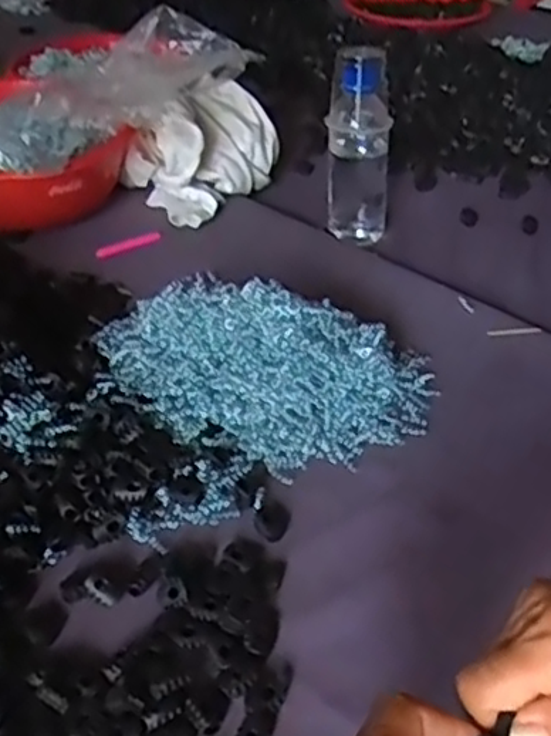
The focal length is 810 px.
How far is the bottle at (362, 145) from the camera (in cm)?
78.2
